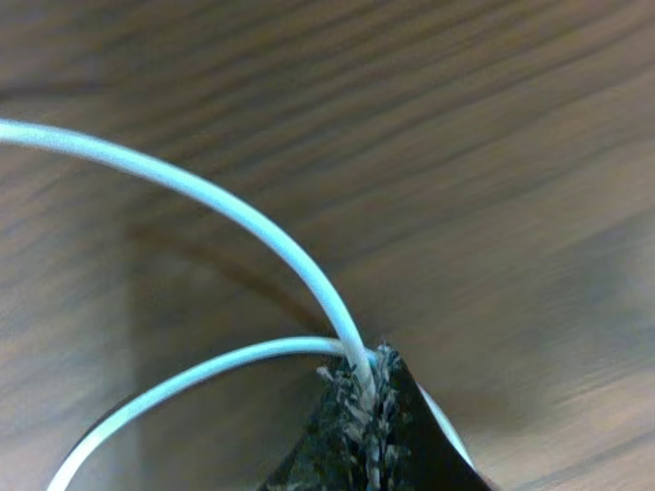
Prompt: what depth is the spot at pixel (326, 150) at
Response: 9.5 cm

Prompt: Would you say the spot at pixel (251, 287) lies more than 8 cm from where the camera is? Answer yes or no.
Response: Yes

Prompt: Identify the one closer to the camera: the spot at pixel (423, 427) or the spot at pixel (74, 102).
Response: The spot at pixel (423, 427)

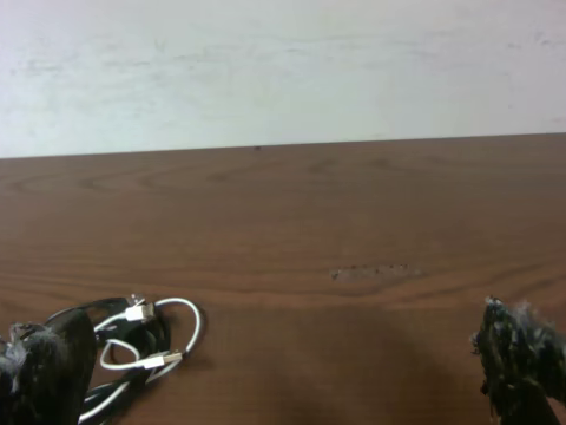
Prompt: what depth is the spot at pixel (395, 27) at
Response: 49.8 cm

Prompt: Would you say the spot at pixel (347, 400) lies more than 13 cm from where the camera is? Answer yes or no.
Response: Yes

Prompt: Identify the one closer to the camera: the spot at pixel (517, 152) or the spot at pixel (20, 104).
Response: The spot at pixel (517, 152)

